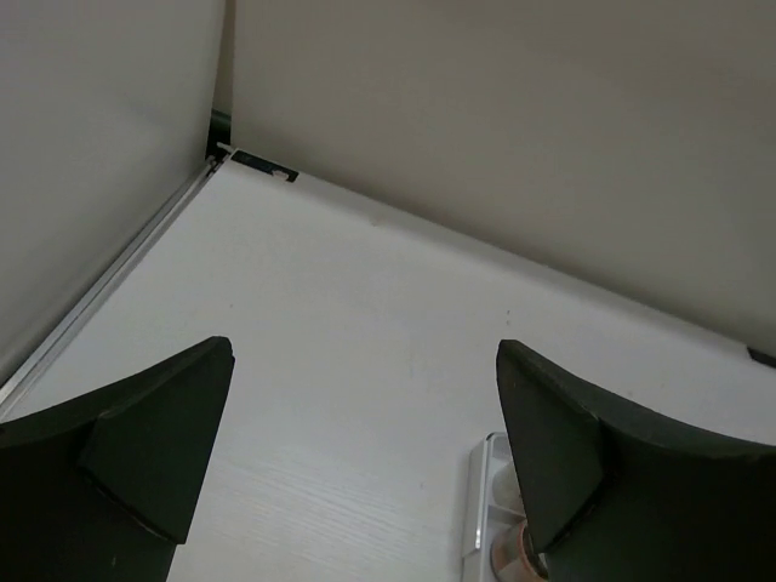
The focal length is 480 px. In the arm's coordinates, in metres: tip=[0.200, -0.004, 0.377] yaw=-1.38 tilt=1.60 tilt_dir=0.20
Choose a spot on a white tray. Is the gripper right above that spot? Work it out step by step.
White tray: pixel (489, 518)
Spot straight below the gripper: (247, 578)
Offset right in the image ≈ 0.242 m
Offset up in the image ≈ 0.069 m
Image right, in the arm's axes = (cos(yaw), sin(yaw)) = (cos(-1.38), sin(-1.38)) = (0.190, -0.982)
Image up, in the arm's axes = (-sin(yaw), cos(yaw)) = (0.982, 0.190)
Move = offset right × image right + offset up × image up = 0.242 × (0.190, -0.982) + 0.069 × (0.982, 0.190) = (0.114, -0.225) m
Goal = tip + move = (0.200, -0.004) + (0.114, -0.225) = (0.314, -0.229) m
Length of the move = √(0.114² + (-0.225)²) = 0.252 m
Lined up (within 0.02 m)? 0.252 ≥ 0.02, so no
